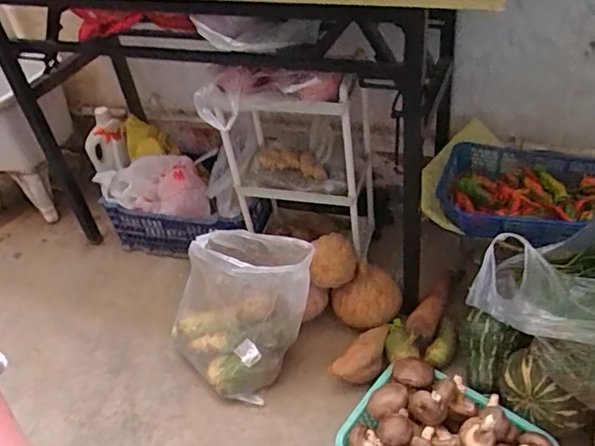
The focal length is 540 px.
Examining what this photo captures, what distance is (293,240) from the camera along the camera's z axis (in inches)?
43.19

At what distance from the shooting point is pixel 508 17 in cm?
106.8

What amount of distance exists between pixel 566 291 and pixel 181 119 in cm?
113.9

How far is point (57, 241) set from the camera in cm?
154.4

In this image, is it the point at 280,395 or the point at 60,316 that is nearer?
the point at 280,395

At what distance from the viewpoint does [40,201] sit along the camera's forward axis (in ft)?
5.125

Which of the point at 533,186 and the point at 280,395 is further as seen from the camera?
the point at 280,395

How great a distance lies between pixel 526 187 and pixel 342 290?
447mm

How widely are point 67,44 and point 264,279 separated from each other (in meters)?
0.653

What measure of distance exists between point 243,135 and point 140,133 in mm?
302

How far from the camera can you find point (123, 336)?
129.2 centimetres

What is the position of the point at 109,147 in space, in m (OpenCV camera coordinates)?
(-0.528, -0.213, 1.535)

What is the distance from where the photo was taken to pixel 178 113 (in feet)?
5.106

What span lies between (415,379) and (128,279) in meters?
0.816

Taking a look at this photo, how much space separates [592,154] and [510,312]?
19.95 inches

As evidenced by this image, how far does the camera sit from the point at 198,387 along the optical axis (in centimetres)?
116.0

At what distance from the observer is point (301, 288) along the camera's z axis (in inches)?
41.74

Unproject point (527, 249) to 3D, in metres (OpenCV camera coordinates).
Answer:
(0.360, 0.041, 0.835)

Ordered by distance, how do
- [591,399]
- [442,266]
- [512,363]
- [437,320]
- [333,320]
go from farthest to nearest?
[442,266]
[333,320]
[437,320]
[512,363]
[591,399]

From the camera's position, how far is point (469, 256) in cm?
130.0

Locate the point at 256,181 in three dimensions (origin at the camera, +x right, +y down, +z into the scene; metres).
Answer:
(-0.092, -0.094, 1.213)

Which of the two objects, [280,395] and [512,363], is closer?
[512,363]

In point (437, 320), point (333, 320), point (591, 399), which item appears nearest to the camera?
point (591, 399)
